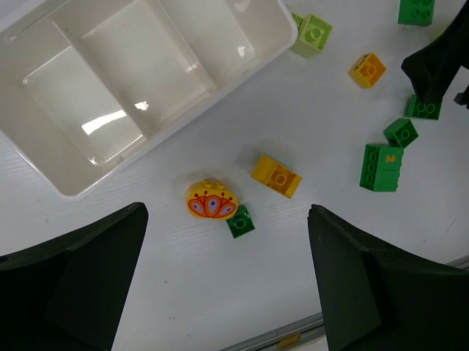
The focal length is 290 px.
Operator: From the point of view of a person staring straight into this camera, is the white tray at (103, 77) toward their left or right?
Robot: right
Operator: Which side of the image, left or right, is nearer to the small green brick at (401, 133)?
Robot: right
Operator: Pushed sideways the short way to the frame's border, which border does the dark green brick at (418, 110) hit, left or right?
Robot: right
